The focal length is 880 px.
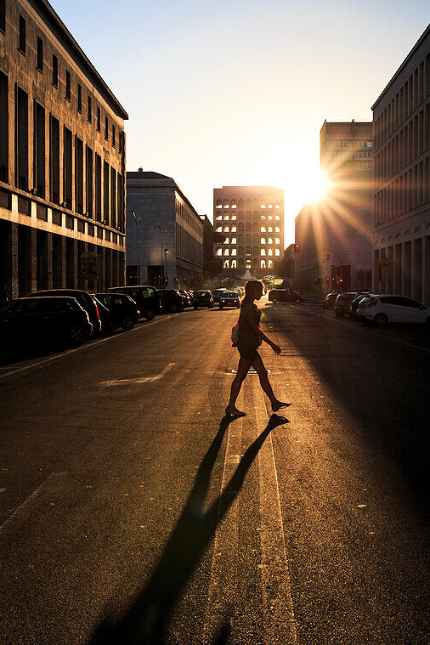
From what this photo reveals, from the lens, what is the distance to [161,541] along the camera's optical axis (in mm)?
5664

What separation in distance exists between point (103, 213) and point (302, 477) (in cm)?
6333

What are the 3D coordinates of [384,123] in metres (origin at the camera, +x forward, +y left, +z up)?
(80.74, -15.43, 18.04)

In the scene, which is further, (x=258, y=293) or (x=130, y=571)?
(x=258, y=293)

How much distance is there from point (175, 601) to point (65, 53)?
5252 cm

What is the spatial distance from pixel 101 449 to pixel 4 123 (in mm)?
34479

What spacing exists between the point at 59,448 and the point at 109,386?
576 centimetres

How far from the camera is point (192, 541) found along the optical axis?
5649 millimetres

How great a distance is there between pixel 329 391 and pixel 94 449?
19.7 feet

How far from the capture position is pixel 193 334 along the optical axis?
30.6 m

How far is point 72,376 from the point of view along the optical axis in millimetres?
16507

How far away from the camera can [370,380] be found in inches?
620

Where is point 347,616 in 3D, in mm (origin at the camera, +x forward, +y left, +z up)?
(4299, -664, -1469)

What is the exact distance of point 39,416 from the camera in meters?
11.5

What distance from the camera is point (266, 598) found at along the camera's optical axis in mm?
4571

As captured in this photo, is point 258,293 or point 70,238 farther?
point 70,238

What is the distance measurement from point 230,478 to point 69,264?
1935 inches

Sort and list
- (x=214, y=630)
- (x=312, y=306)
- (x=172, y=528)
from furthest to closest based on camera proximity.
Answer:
(x=312, y=306) → (x=172, y=528) → (x=214, y=630)

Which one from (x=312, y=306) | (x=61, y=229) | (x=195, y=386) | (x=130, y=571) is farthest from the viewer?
(x=312, y=306)

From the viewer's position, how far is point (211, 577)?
495 centimetres

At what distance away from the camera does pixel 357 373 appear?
17073mm

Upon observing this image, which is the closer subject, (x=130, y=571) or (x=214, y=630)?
(x=214, y=630)

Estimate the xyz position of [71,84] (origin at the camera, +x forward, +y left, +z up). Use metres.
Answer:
(56.21, 8.90, 14.79)
